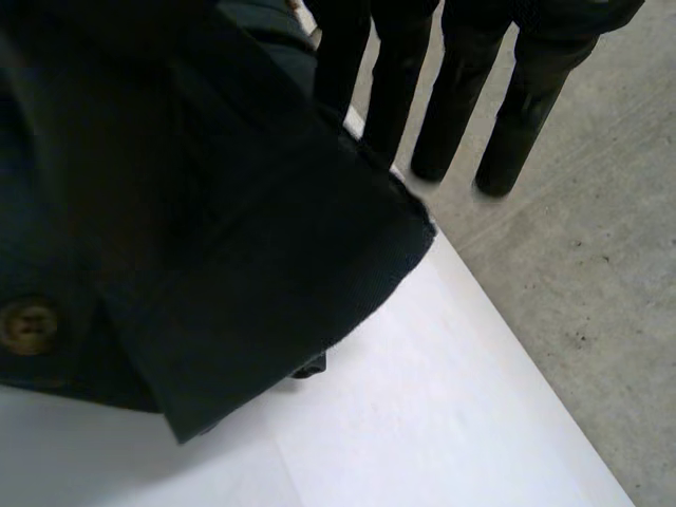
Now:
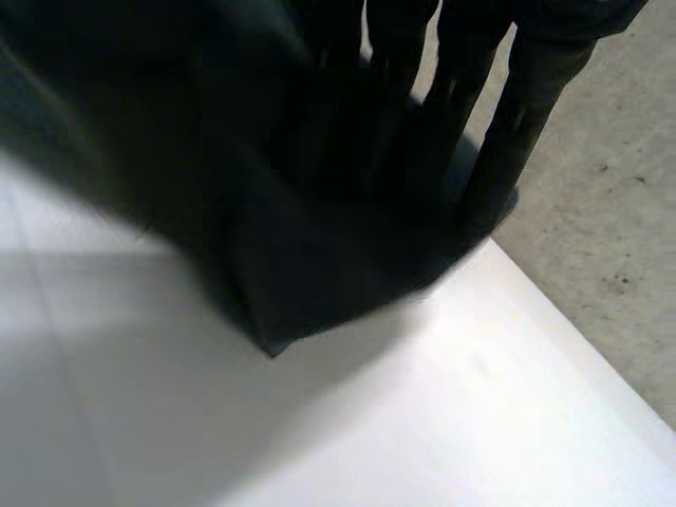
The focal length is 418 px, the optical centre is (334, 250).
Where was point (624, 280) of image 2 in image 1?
[583, 338]
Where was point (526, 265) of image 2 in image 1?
[506, 313]
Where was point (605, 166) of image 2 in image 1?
[580, 242]
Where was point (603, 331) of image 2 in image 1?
[561, 376]
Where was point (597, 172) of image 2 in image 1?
[573, 246]
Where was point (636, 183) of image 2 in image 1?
[602, 261]
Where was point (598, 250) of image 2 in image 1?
[565, 310]
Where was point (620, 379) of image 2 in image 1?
[568, 418]
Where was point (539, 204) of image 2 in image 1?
[523, 264]
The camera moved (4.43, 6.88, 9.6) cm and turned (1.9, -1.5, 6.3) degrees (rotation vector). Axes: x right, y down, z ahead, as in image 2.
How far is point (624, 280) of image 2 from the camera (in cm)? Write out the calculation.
In image 1: (583, 338)
Lens distortion: small
Corrected for the turn = (583, 338) rotated by (-1.9, 1.5, -6.3) degrees = (609, 325)
Shift in y = 325 - 280 = 45 px
Pixels from centre = 325 - 250 = 75 px
Depth = (focal length · move down - pixels from centre · move ahead) / shift = (418 · 6.88 - 75 · 9.6) / 45 = (2875.84 - 720) / 45 = 2155.84 / 45 = 47.9 cm
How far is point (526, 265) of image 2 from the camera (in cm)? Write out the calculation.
In image 1: (506, 313)
Lens distortion: small
Corrected for the turn = (506, 313) rotated by (-1.9, 1.5, -6.3) degrees = (527, 308)
Shift in y = 308 - 265 = 43 px
Pixels from centre = 308 - 250 = 58 px
Depth = (focal length · move down - pixels from centre · move ahead) / shift = (418 · 6.88 - 58 · 9.6) / 43 = (2875.84 - 556.8) / 43 = 2319.04 / 43 = 53.9 cm
